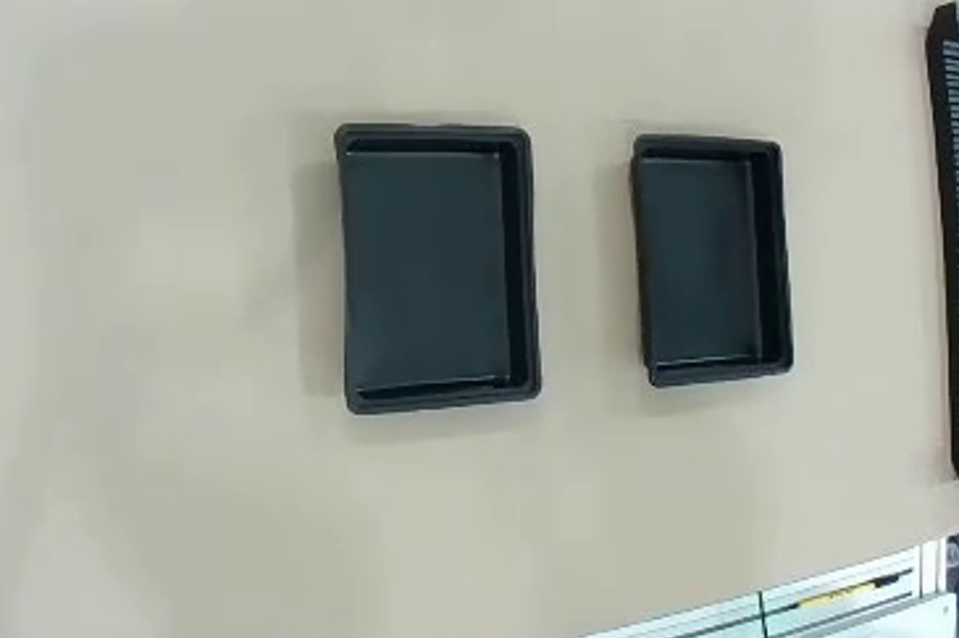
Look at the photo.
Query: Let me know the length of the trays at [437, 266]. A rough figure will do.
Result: close to 191 mm
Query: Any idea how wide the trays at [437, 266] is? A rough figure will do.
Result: Looks like 130 mm.
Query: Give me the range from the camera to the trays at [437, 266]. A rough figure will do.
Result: About 653 mm from the camera.
